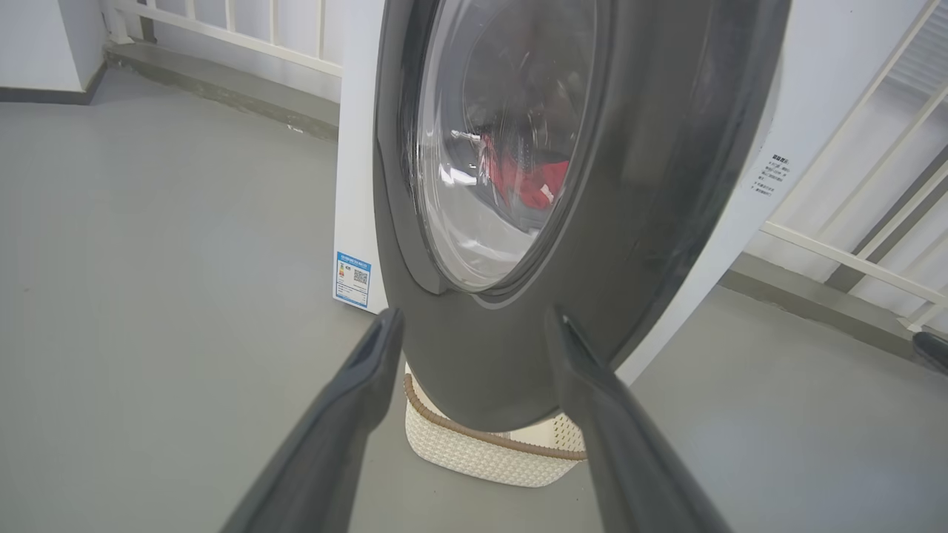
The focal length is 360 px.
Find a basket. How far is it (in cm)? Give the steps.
Pixel: (524, 457)
Edges: (405, 410), (575, 463)
Apparent span = √((575 - 405)² + (463 - 410)²) = 178 px
Actual span ≈ 21.9 cm
Depth = focal length × actual span / apparent span = 360 × 21.9 / 178 = 44.3 cm
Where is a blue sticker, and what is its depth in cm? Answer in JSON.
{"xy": [353, 271], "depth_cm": 65.5}
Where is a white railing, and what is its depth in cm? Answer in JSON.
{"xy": [186, 21], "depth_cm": 132.9}
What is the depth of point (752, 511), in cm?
56.1
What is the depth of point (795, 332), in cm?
106.9
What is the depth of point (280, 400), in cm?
53.5
